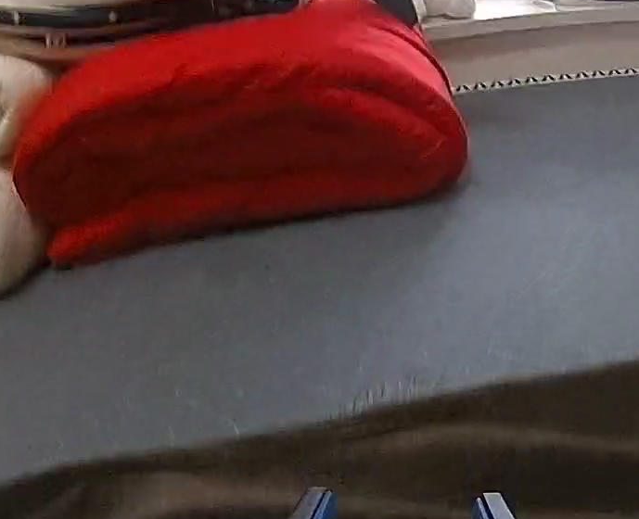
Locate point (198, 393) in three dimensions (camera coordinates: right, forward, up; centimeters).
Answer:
(-10.8, 59.0, -11.4)

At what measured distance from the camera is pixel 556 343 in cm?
53.5

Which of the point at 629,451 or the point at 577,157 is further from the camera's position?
the point at 577,157

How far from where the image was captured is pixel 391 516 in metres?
0.37

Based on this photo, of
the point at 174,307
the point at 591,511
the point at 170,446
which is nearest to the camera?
the point at 591,511

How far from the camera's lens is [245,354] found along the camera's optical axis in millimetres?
632

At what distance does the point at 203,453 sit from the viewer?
46.5 centimetres

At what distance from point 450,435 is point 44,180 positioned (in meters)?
0.68

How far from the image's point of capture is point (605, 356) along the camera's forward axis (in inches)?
19.78

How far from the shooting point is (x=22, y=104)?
0.88 m

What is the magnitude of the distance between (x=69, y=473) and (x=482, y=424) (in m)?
0.29

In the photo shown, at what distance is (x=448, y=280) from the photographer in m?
0.67

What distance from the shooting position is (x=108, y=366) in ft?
2.20

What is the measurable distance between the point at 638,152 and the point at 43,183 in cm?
80.7

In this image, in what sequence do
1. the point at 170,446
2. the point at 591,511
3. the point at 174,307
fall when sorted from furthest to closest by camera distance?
the point at 174,307 > the point at 170,446 > the point at 591,511

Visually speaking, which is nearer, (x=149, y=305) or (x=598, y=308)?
(x=598, y=308)

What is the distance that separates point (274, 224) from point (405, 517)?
58.6cm

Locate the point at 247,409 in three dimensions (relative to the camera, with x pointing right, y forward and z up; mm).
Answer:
(-60, 554, -121)

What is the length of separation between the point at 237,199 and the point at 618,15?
0.88 m

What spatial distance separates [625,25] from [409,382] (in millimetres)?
1071

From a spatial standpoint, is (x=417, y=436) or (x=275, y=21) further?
(x=275, y=21)

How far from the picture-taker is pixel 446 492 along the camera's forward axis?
391 millimetres

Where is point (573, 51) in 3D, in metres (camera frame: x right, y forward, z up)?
(0.492, 1.275, 0.431)
